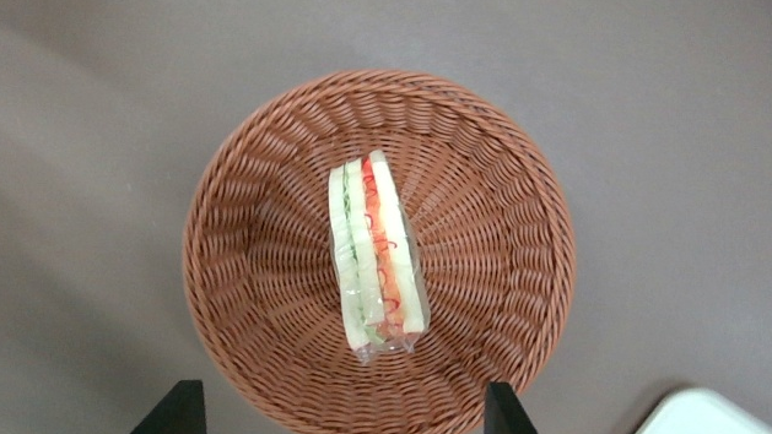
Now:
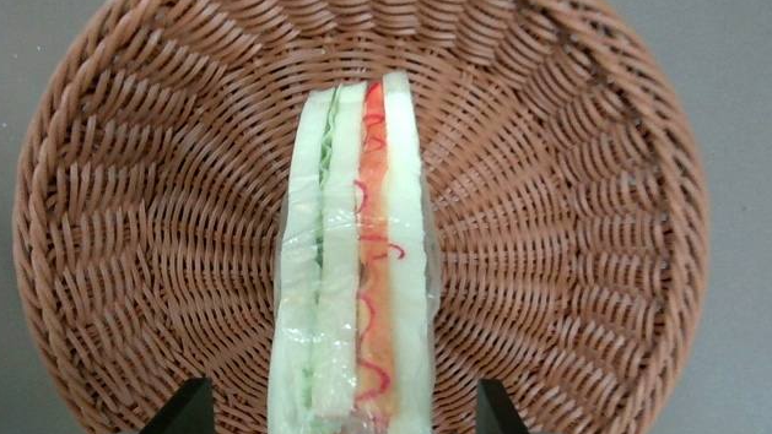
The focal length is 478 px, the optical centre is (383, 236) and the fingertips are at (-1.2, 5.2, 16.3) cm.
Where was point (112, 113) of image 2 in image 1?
[226, 204]
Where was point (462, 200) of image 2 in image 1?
[429, 212]
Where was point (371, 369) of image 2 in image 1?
[390, 300]
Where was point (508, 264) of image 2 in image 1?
[466, 245]
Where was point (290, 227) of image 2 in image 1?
[336, 244]
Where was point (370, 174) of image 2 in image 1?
[372, 209]
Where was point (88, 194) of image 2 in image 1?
[218, 252]
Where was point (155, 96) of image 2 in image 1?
[245, 189]
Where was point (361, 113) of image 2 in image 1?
[361, 176]
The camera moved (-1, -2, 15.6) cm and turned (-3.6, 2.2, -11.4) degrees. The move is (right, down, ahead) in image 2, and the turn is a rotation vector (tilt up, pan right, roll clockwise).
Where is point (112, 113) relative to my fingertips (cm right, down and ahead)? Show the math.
Match in image 1: (226, 204)
Lens distortion: small
Corrected for the turn = (226, 204) rotated by (3.6, -2.2, 11.4) degrees = (217, 140)
Parallax in x = 217 − 112 = 105 px
Pixels from centre = 217 − 383 = -166 px
Depth = (focal length × move right − pixels from centre × move ahead) ÷ parallax = (478 × (-1) − (-166) × 15.6) ÷ 105 = (-478 − (-2589.6)) ÷ 105 = 2111.6 ÷ 105 = 20.1 cm
Right of the camera ≈ -11.5 cm
Down from the camera ≈ -5.3 cm
From the fingertips = (right, down, depth) − fingertips = (-11.5, -5.3, 20.1) − (-1.2, 5.2, 16.3) = (-10.3, -10.5, 3.8) cm
If I closed now, would that point be between the fingertips? no
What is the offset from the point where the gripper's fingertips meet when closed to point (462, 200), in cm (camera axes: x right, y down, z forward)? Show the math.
Match in image 1: (429, 212)
Lens distortion: small
Corrected for the turn = (429, 212) rotated by (3.6, -2.2, 11.4) degrees = (418, 190)
Parallax in x = 418 − 462 = -44 px
Pixels from centre = 418 − 383 = 35 px
Depth = (focal length × move right − pixels from centre × move ahead) ÷ parallax = (478 × (-1) − 35 × 15.6) ÷ (-44) = (-478 − 546) ÷ (-44) = -1024 ÷ (-44) = 23.3 cm
Right of the camera = (x − centre x) × depth ÷ focal length = (462 − 383) × 23.3 ÷ 478 = 3.9 cm
Down from the camera = (y − centre y) × depth ÷ focal length = (200 − 236) × 23.3 ÷ 478 = -1.8 cm
From the fingertips = (right, down, depth) − fingertips = (3.9, -1.8, 23.3) − (-1.2, 5.2, 16.3) = (5.1, -7.0, 7.0) cm
If I closed now, would that point be between the fingertips? no
